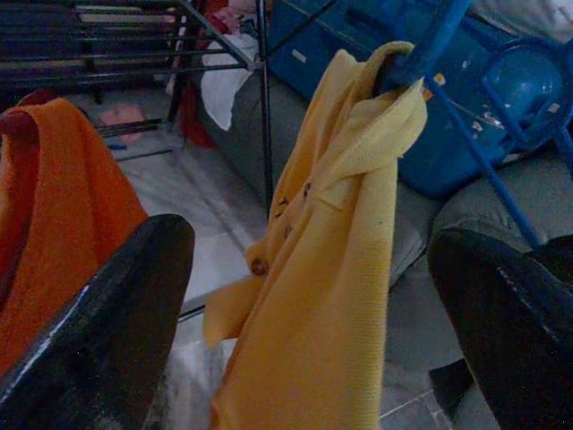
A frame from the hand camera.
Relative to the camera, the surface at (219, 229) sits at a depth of 1.016 metres.
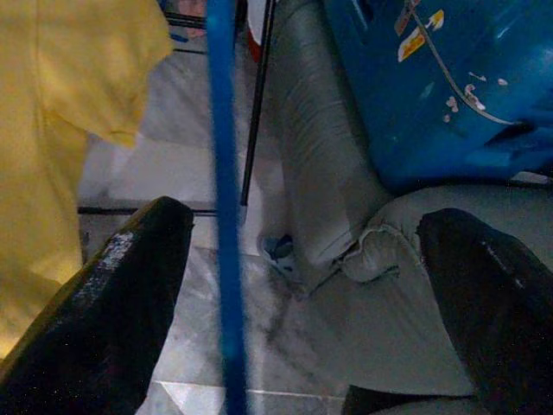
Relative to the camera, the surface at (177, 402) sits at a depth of 0.665 metres.
